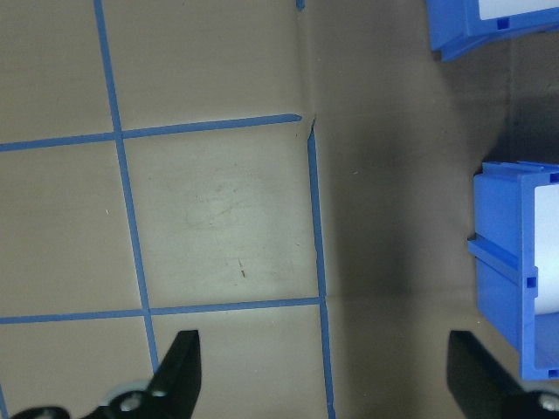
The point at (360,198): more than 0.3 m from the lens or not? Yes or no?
Yes.
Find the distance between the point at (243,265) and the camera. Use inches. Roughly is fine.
Close to 21 in.
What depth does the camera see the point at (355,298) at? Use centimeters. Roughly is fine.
The point at (355,298) sits about 53 cm away.
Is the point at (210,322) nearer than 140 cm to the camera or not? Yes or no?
Yes.
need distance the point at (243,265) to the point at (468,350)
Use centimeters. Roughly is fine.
Straight line: 42 cm.
